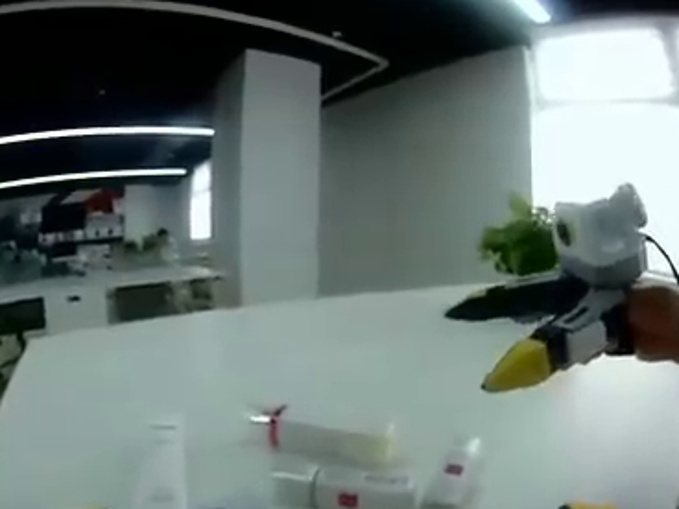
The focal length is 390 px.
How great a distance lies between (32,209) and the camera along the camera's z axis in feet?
12.829

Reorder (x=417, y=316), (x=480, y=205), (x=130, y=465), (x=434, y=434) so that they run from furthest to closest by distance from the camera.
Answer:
(x=480, y=205), (x=417, y=316), (x=434, y=434), (x=130, y=465)

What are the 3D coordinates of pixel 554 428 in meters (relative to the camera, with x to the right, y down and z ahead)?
(0.263, 0.196, 0.385)

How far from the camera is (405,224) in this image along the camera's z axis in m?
3.328

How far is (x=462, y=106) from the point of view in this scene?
286.4 centimetres

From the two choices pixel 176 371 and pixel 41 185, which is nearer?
pixel 176 371

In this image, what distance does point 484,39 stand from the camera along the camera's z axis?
8.669ft

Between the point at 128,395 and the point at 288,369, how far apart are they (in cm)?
25.5

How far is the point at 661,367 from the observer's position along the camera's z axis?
0.603 meters

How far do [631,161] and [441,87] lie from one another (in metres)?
1.609

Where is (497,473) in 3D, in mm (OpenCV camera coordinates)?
(153, 198, 304)

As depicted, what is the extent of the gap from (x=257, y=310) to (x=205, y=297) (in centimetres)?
197.9

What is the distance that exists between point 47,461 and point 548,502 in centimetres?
48.8

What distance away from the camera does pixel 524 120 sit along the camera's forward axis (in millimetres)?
2478

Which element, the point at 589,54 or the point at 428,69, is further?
the point at 428,69

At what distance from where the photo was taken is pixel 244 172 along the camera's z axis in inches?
113.37

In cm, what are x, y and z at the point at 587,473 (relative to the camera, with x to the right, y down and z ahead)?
(25.2, 20.0, 28.5)

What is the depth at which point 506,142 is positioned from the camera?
2.598m

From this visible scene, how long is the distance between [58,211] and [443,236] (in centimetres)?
454.5

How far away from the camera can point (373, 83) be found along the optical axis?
3.547 meters

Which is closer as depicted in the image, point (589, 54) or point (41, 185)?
point (589, 54)

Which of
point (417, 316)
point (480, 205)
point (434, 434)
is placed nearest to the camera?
point (434, 434)

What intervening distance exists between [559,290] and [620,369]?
490 millimetres
